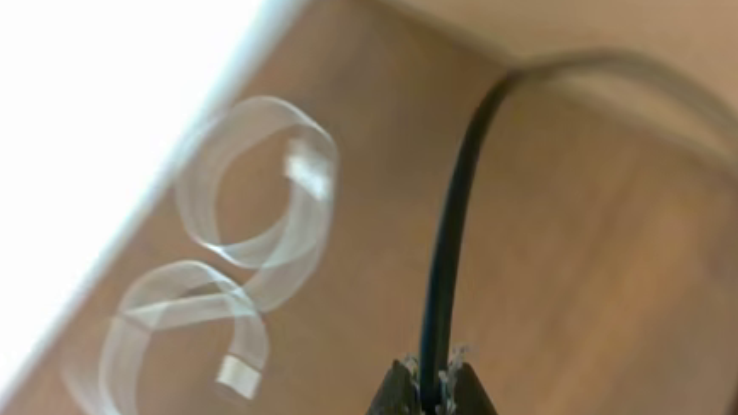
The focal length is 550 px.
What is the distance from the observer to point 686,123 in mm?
264

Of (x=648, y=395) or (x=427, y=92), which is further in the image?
(x=427, y=92)

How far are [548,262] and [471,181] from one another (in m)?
0.07

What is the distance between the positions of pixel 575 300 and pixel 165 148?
0.30 m

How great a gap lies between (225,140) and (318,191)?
9.8cm

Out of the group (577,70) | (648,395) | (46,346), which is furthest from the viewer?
(46,346)

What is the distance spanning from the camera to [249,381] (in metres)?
0.35

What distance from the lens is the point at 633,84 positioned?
0.27 m

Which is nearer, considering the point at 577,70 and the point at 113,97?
the point at 577,70

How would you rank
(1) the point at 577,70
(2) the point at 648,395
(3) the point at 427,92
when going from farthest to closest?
(3) the point at 427,92, (1) the point at 577,70, (2) the point at 648,395

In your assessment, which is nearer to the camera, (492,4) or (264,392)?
(492,4)

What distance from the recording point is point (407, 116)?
364 mm

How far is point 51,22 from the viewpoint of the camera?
0.33 meters

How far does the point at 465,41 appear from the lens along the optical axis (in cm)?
36.2

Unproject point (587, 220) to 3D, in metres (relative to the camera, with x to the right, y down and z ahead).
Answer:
(0.120, 0.007, 0.294)

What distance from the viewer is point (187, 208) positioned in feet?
1.38

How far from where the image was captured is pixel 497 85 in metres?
0.34

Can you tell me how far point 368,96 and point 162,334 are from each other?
218 mm

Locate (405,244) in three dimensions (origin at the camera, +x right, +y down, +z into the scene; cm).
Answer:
(2.3, 2.2, 33.6)

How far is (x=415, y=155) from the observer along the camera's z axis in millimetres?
352

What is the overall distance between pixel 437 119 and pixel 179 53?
0.595 ft

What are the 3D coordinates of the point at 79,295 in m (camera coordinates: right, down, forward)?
(-0.216, 0.066, 0.432)

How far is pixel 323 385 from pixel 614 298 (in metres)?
0.17
